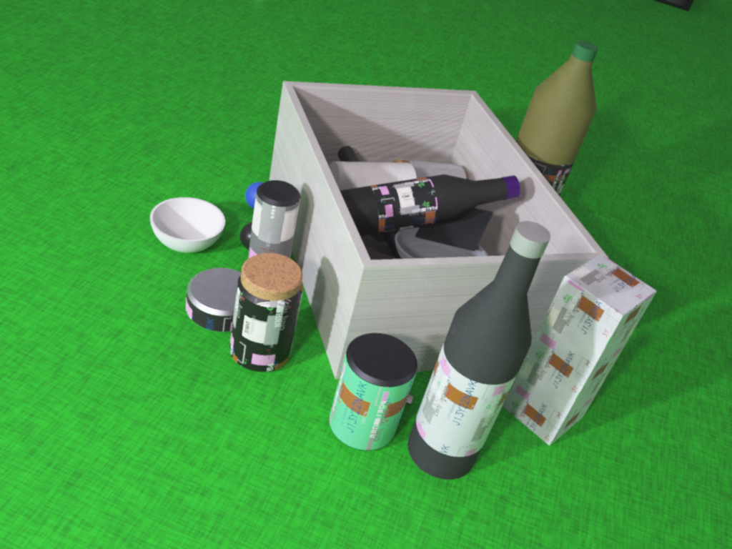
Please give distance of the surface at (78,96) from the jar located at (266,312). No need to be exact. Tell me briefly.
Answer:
Estimated: 0.66 meters.
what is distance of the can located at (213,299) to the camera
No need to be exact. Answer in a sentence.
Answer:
I'd say 0.88 meters.
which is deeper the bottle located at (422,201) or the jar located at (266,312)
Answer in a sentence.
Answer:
The bottle is further.
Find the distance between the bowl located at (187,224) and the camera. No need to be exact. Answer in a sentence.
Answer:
I'd say 1.03 meters.
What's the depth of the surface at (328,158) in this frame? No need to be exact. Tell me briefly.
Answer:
Around 1.14 meters.
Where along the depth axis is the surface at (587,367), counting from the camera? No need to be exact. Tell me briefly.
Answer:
Close to 0.78 meters.
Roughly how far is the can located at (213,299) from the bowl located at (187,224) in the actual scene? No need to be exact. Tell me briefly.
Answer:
0.18 meters
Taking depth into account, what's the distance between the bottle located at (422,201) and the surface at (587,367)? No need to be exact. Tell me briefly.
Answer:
Best guess: 0.28 meters.
